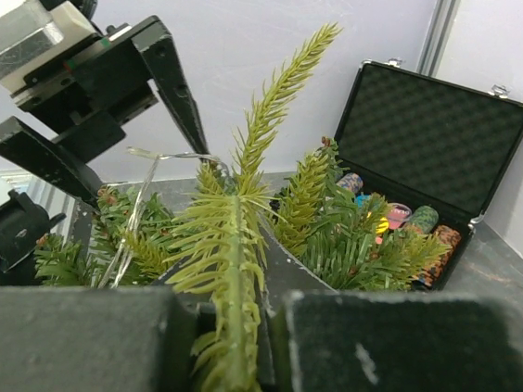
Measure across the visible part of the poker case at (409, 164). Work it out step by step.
True span: about 29.9 cm
Opposite edges: (338, 129), (489, 204)
Apparent span = sqrt((489 - 338)^2 + (204 - 129)^2) = 169 px
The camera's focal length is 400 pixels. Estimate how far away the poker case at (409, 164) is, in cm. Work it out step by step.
Distance = focal length * true span / apparent span = 400 * 29.9 / 169 = 70.8 cm
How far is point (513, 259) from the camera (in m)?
0.659
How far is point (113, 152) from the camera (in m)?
0.812
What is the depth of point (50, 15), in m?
0.180
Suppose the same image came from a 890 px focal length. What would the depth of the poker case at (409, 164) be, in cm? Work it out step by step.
Distance = focal length * true span / apparent span = 890 * 29.9 / 169 = 157.5 cm
